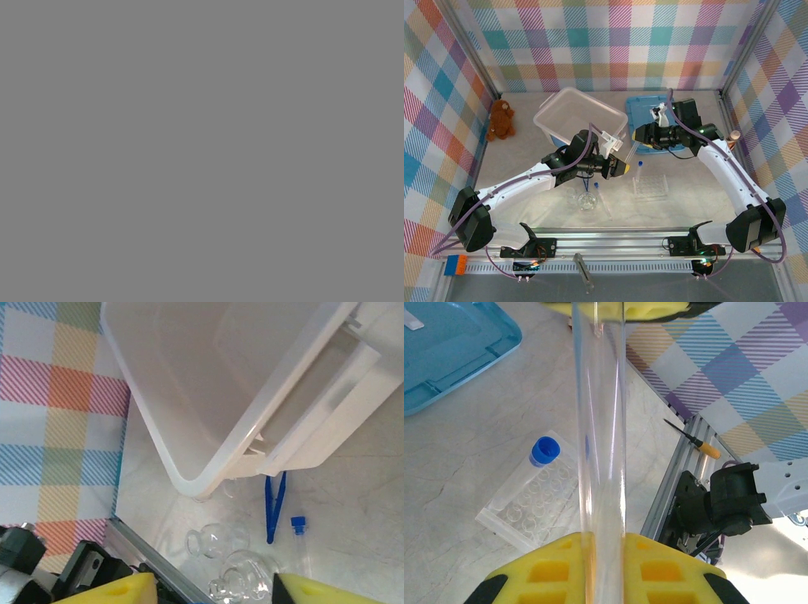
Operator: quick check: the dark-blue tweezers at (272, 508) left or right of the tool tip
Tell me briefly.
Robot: Should be right.
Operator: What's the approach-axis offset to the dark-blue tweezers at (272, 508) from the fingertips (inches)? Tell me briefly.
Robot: Estimated 10.7 in.
